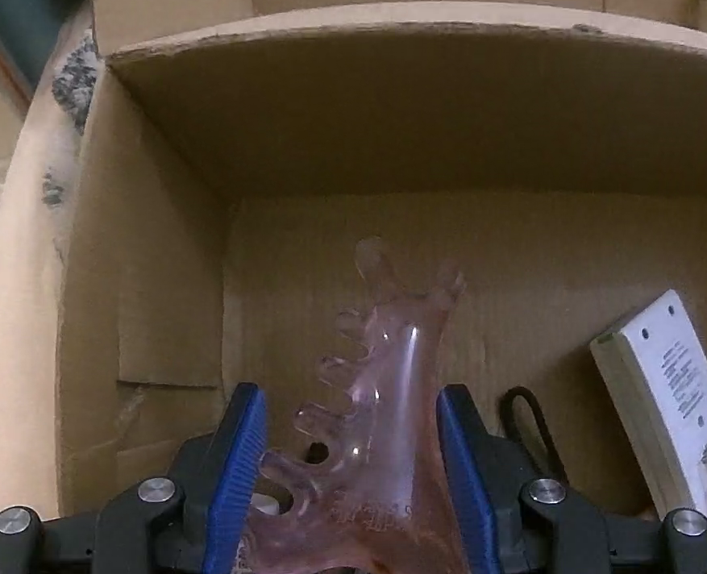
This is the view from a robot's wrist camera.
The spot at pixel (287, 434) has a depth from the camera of 187 mm.
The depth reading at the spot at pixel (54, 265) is 247 mm.
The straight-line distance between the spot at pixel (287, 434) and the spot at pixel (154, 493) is 114 mm.
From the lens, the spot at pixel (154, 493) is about 75 mm away.
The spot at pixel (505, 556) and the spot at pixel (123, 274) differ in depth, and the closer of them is the spot at pixel (505, 556).
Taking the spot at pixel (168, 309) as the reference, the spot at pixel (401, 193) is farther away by 53 mm.
